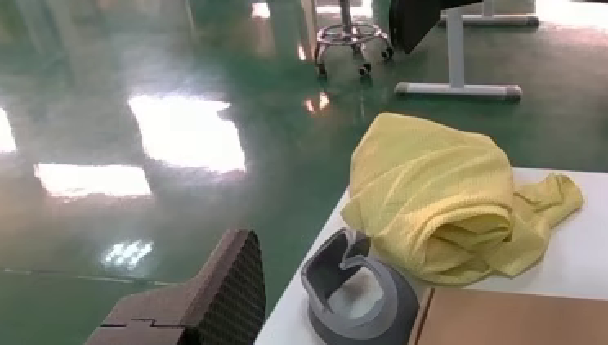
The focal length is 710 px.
Depth of the spot at pixel [378, 336] from the viewer? No need to be exact. Answer in a sentence.
Along the camera's viewing axis, the spot at pixel [378, 336] is 73 cm out.

I'm wondering how far the spot at pixel [576, 336] is from the spot at pixel [391, 321]. No need to be exact. Answer in a sentence.
distance from the spot at pixel [391, 321] to the spot at pixel [576, 336] is roughly 19 cm

What distance separates the spot at pixel [590, 241] from the camera? No need to be exact. Answer in a sentence.
The camera is separated from the spot at pixel [590, 241] by 89 cm.

How far does the camera sit from the spot at pixel [576, 336]? No need to be exact. Answer in a sentence.
The spot at pixel [576, 336] sits 67 cm from the camera.

please estimate depth for the spot at pixel [391, 321]
No need to be exact. Answer in a sentence.
The spot at pixel [391, 321] appears at a camera distance of 73 cm.

Distance between the spot at pixel [590, 241] and the spot at pixel [378, 336] please
No need to be exact. Answer in a sentence.
Between the spot at pixel [590, 241] and the spot at pixel [378, 336], the distance is 35 cm.

Is the gap between the camera and the spot at pixel [559, 210] smaller than 60 cm? (Y/N)
N.

Camera-to-spot at pixel [558, 329] range? No need to be exact. Answer in a sentence.
The spot at pixel [558, 329] sits 68 cm from the camera.

